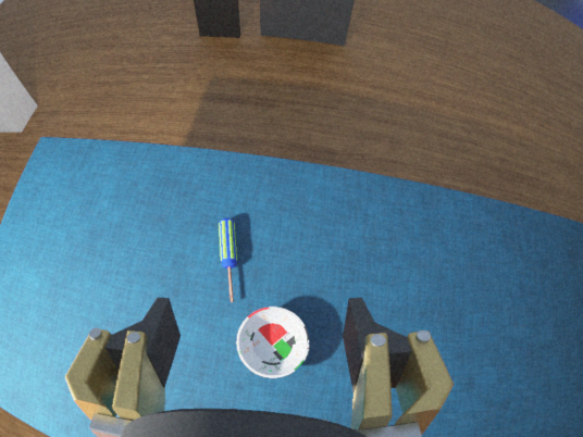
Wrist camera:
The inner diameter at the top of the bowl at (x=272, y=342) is 3 in.
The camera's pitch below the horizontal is 66 deg.
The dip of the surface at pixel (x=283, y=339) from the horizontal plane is 0 deg.
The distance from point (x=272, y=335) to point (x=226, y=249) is 5 in.
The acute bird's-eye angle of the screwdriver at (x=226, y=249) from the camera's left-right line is 83 deg.
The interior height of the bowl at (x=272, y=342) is 1 in.
